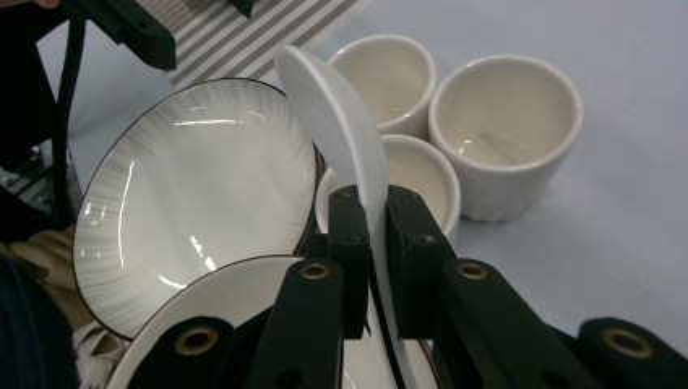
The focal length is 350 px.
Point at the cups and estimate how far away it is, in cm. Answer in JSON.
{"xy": [503, 122], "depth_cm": 19.9}
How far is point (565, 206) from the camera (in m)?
0.196
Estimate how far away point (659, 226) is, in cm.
18.0
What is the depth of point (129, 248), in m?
0.250
